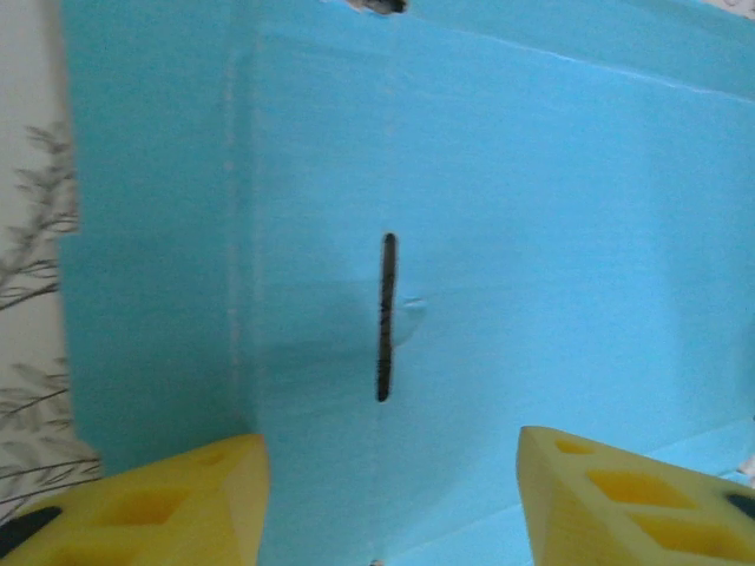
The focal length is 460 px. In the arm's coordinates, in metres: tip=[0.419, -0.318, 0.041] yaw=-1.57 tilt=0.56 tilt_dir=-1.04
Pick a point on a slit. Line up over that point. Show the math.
Slit: at (389, 242)
Where the gripper would land: (348, 411)
Offset right in the image ≈ 0.012 m
Offset up in the image ≈ 0.041 m
Image right, in the arm's axes = (cos(yaw), sin(yaw)) = (cos(-1.57), sin(-1.57)) = (0.001, -1.000)
Image up, in the arm's axes = (-sin(yaw), cos(yaw)) = (1.000, 0.001)
Move = offset right · image right + offset up · image up = 0.012 · (0.001, -1.000) + 0.041 · (1.000, 0.001) = (0.041, -0.012) m
Target = tip + move = (0.419, -0.318) + (0.041, -0.012) = (0.460, -0.330) m
Distance to move = √(0.041² + (-0.012)²) = 0.043 m
Lined up already (within 0.02 m)? 0.043 ≥ 0.02, so no
